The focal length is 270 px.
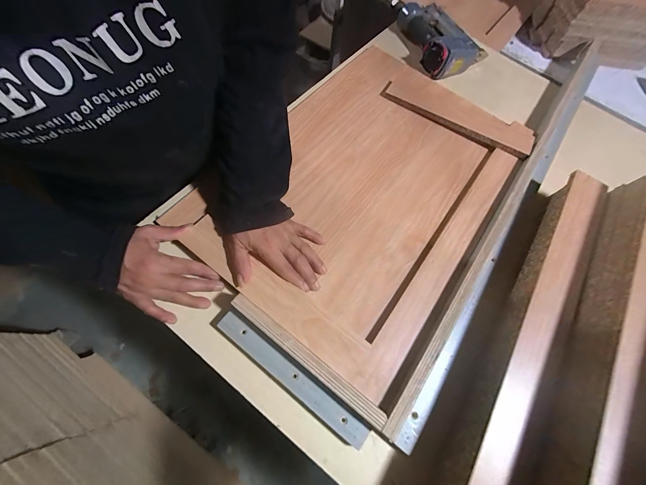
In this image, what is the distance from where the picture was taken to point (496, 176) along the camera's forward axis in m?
0.49

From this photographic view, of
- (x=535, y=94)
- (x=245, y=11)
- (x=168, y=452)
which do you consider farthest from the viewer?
(x=168, y=452)

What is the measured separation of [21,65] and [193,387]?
1.11 m

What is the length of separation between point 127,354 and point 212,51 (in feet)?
3.80

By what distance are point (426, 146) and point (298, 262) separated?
0.35m

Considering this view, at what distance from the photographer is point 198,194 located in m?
0.42

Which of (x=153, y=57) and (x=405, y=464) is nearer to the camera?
(x=153, y=57)

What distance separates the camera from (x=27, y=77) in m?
0.17

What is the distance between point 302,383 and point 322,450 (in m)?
0.08

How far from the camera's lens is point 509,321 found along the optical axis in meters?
0.37

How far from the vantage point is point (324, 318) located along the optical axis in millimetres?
355

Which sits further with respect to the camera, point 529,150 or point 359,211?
point 529,150

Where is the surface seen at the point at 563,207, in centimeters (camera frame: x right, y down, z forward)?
(36.7, -5.4, 41.5)

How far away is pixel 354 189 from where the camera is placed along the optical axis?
18.25 inches

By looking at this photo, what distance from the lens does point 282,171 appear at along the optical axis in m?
0.39

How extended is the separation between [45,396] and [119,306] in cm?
47.6

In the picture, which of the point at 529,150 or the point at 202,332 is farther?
the point at 529,150

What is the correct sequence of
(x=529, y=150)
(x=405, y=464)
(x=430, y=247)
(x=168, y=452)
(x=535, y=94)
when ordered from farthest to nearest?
(x=168, y=452) → (x=535, y=94) → (x=529, y=150) → (x=430, y=247) → (x=405, y=464)

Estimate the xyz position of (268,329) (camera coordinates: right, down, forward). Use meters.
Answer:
(-0.066, 0.105, 0.328)

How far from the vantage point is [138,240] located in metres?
0.34

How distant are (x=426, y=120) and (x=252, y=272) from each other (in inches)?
17.33

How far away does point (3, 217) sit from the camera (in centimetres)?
30.8

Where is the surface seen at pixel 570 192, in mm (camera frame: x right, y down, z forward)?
(383, -78, 420)
